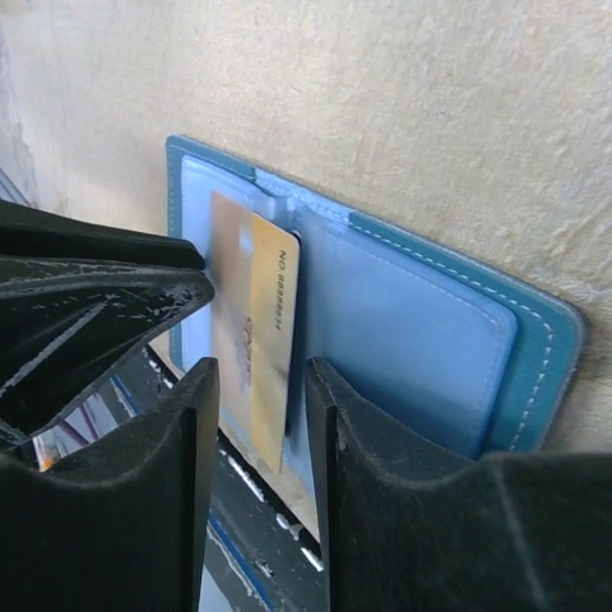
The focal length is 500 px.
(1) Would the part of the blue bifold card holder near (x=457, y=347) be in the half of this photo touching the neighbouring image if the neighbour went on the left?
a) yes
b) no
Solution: b
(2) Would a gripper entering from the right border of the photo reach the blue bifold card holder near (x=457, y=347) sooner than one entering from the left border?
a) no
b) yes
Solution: b
